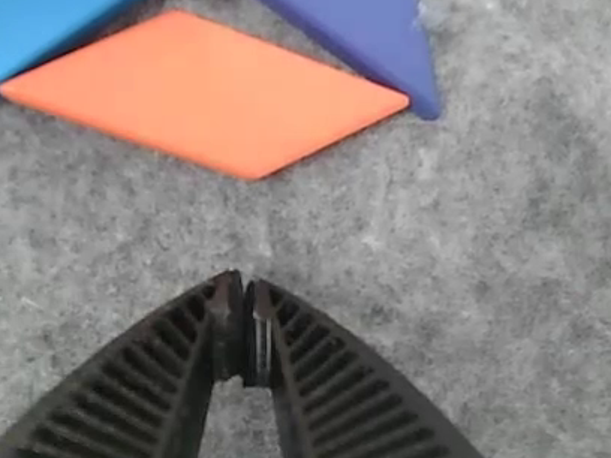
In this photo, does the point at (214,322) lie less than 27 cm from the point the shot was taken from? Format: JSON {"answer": true}
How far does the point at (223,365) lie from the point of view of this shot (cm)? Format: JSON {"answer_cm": 11.6}
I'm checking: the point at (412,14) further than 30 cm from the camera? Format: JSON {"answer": false}
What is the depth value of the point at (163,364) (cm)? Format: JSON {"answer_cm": 10.7}
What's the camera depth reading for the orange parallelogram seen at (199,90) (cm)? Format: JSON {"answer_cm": 12.6}
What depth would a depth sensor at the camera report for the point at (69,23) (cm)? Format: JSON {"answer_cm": 12.0}
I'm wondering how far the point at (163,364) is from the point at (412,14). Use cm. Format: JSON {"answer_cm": 8.2}
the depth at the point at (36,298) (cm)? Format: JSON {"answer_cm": 12.9}
